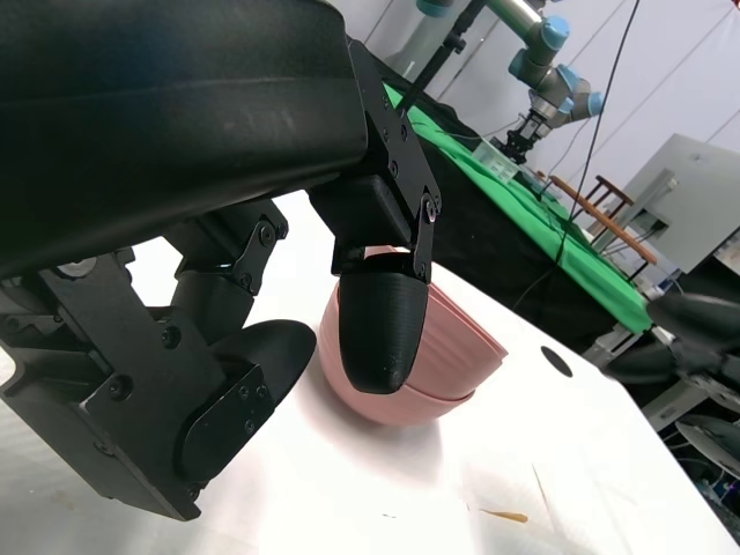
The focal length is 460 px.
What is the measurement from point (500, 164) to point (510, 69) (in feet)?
1.348

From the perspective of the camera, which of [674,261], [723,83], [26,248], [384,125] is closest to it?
[26,248]

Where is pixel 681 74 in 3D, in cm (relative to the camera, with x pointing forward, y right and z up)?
(199.7, 134.4, 89.5)

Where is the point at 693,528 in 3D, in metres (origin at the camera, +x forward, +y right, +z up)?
(0.511, 0.357, -0.283)

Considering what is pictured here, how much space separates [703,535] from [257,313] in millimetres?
557

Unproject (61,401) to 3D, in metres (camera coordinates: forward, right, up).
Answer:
(0.075, -0.052, -0.020)

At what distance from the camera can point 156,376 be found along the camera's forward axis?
86mm

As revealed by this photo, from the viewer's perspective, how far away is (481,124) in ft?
6.820

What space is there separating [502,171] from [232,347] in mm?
1081

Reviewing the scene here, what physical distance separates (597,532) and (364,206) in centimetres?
39.7

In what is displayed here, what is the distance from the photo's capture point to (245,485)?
220mm

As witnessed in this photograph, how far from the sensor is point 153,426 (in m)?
0.085

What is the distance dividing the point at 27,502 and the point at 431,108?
1349mm

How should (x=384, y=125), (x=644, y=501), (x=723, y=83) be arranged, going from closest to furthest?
1. (x=384, y=125)
2. (x=644, y=501)
3. (x=723, y=83)

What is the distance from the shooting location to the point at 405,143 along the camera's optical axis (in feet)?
0.407

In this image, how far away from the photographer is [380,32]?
2042 mm

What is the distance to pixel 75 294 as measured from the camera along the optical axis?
2.82 inches

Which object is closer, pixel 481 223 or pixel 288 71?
pixel 288 71

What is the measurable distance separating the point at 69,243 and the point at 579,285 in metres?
1.153

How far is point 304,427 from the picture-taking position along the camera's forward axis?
0.895 feet

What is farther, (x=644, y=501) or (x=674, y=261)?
(x=674, y=261)

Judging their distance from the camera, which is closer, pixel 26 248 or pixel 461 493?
pixel 26 248

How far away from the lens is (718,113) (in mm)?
2061
